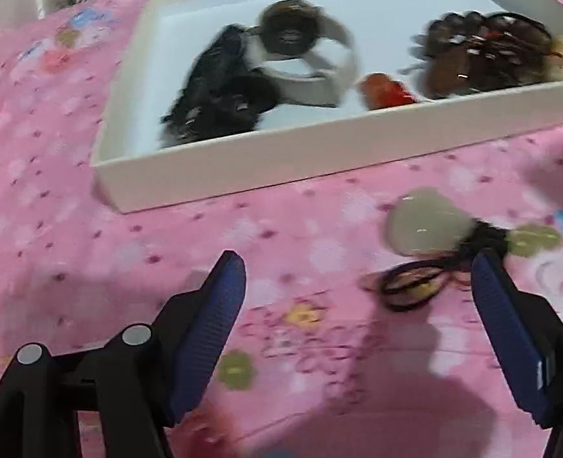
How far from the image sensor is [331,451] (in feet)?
0.37

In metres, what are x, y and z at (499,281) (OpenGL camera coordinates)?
(0.054, -0.015, -0.091)

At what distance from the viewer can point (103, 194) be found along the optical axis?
196mm

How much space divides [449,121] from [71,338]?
0.637 ft

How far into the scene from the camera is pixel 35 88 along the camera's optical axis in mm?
265

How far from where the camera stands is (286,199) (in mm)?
180

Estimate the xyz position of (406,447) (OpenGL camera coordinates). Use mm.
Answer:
(35, -72, -110)

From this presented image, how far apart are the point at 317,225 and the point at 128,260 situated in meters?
0.09

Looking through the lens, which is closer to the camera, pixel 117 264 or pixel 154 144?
pixel 117 264

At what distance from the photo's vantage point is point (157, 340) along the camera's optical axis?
0.268 feet

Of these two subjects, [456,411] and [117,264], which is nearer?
[456,411]

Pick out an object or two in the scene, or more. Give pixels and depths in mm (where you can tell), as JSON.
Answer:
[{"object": "black cord", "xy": [483, 241]}, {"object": "white tray", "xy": [356, 146], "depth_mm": 172}]

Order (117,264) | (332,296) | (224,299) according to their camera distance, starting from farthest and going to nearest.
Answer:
1. (117,264)
2. (332,296)
3. (224,299)

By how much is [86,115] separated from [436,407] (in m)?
0.26

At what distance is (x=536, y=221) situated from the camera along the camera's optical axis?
0.15 m

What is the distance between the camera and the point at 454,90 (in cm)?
20.4

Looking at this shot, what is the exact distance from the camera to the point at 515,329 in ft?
0.25

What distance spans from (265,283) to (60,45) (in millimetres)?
307
